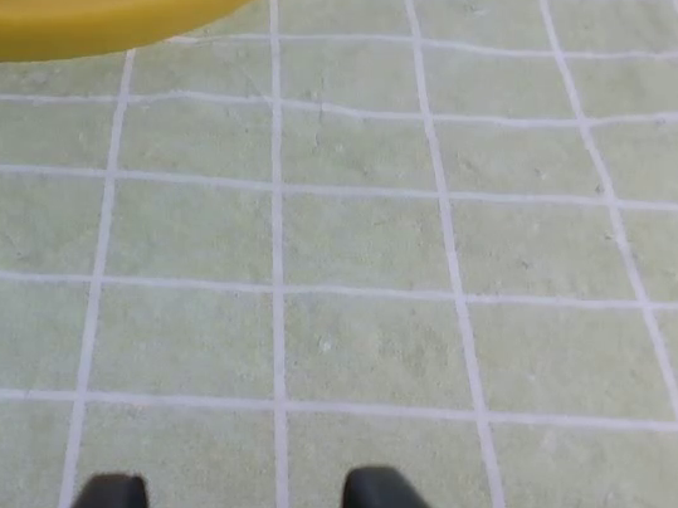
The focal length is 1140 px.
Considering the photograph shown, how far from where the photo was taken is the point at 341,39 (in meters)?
0.401

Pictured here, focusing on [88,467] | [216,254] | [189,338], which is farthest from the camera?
[216,254]

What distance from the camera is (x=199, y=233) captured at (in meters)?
0.321

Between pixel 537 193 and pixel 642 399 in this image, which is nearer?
pixel 642 399

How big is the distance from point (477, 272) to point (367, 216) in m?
0.035

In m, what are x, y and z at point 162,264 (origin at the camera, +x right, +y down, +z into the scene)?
(-0.048, 0.003, 0.310)

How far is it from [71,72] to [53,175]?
55mm

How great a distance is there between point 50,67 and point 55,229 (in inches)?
3.18

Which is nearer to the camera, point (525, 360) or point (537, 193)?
point (525, 360)

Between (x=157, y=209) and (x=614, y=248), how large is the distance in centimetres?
13.2

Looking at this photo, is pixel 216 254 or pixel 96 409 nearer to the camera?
pixel 96 409

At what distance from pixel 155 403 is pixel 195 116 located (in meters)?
0.116

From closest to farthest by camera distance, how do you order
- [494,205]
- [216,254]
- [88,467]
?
[88,467] < [216,254] < [494,205]

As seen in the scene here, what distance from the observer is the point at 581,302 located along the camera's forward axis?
32.3 centimetres

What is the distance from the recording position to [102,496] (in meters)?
0.106

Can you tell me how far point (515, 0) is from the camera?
1.419 feet

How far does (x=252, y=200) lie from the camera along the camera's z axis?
1.095 ft

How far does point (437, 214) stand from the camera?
34.0cm

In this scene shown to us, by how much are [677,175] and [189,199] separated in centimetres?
15.1

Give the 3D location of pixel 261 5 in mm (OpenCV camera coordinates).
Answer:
(-28, -90, 411)

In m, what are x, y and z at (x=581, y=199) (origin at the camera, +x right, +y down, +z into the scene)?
(0.072, -0.016, 0.354)

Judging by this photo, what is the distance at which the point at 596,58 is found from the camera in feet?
1.348

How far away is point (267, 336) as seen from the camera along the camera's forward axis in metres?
0.297
